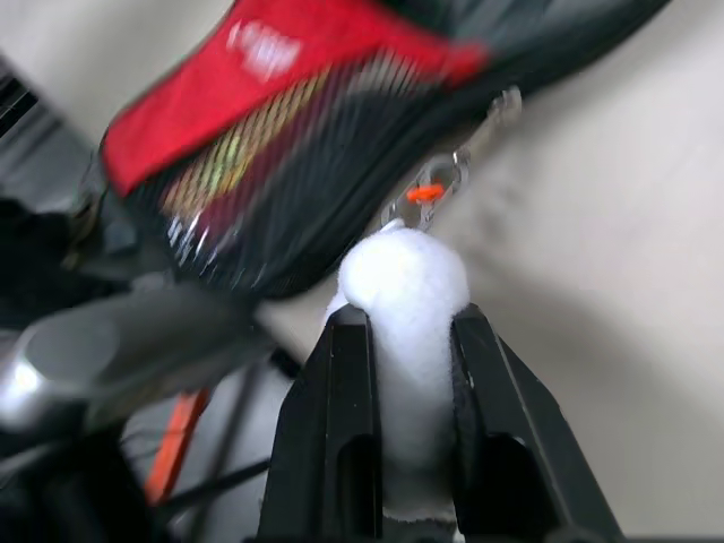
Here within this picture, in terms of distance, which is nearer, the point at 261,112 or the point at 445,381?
the point at 445,381

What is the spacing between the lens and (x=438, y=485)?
7.2cm

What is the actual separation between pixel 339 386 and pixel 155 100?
0.179 meters

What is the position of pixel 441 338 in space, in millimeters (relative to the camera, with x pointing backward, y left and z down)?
(-75, -15, 12)

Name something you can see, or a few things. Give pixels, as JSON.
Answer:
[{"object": "small metal clasp", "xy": [428, 187]}]

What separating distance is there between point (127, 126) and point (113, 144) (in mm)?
10

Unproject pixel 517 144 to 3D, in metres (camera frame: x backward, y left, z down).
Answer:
(-0.155, -0.058, -0.045)

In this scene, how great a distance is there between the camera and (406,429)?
7.2 centimetres

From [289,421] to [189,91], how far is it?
0.558 ft

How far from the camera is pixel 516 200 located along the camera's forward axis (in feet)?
0.496

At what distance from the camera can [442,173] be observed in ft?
0.516

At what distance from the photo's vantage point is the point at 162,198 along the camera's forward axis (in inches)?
6.90

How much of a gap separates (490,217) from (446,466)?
0.099 m

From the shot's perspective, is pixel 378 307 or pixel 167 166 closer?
pixel 378 307

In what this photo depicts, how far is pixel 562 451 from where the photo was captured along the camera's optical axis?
2.37 inches

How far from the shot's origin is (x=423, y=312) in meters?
0.077

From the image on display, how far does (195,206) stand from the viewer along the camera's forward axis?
169 millimetres
